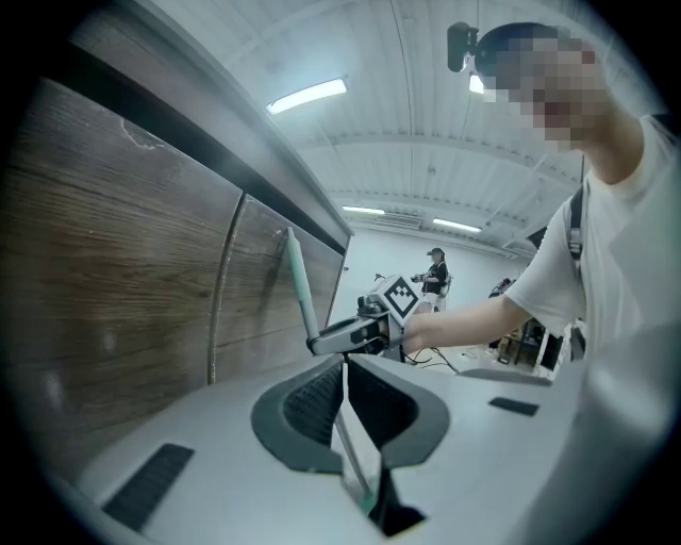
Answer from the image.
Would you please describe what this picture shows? A fisheye view from a gripper shows a person in a white T-shirt with a head-mounted device reaching out beside a dark wood-grain panelled surface, with a second hand-held device carrying a black-and-white marker and another person in the background of a white room.
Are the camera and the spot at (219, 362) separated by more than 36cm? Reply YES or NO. NO
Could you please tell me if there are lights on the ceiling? Yes, there are.
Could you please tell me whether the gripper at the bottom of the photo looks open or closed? It looks closed, or nearly so.
